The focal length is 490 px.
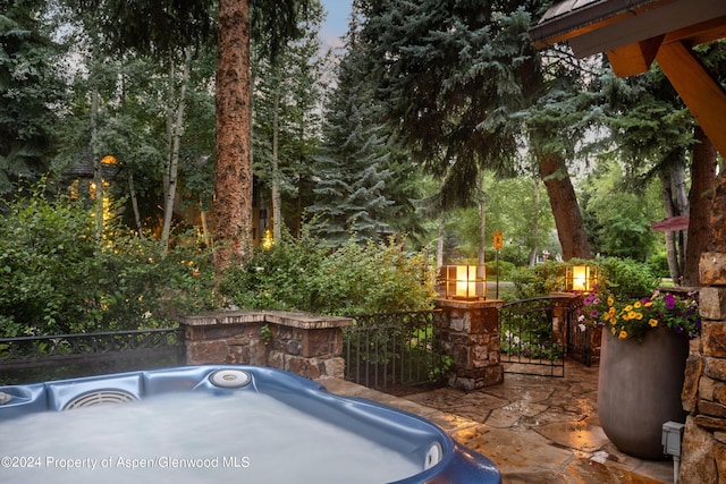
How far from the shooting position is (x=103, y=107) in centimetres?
1609

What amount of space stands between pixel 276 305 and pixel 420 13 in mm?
7341

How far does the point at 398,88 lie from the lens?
1033 centimetres

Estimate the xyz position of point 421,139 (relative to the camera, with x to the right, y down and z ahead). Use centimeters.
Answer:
(132, -231, 1113)

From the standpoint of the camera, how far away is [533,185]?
86.6 ft

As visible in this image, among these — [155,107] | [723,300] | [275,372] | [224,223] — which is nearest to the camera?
[723,300]

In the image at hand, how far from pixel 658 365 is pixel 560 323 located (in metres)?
4.21

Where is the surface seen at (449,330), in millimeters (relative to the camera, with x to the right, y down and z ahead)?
(1005, 1025, 5695)

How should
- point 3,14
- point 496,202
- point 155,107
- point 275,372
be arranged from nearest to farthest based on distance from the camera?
point 275,372 → point 3,14 → point 155,107 → point 496,202

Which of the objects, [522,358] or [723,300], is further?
[522,358]

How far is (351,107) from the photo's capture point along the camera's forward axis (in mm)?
15031

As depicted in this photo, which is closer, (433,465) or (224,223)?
(433,465)

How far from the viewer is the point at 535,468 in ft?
9.04

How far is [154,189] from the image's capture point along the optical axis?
20.1m

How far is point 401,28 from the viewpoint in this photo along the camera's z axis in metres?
9.69

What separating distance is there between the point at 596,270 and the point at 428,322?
3921mm

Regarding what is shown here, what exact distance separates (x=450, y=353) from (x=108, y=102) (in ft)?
50.9

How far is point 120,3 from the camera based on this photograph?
7648 millimetres

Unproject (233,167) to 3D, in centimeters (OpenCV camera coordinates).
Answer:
(-184, -106, 698)

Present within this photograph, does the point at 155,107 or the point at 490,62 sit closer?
the point at 490,62

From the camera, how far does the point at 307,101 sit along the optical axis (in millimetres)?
19078

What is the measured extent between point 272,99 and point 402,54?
10.00 m

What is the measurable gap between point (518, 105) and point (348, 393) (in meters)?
7.32
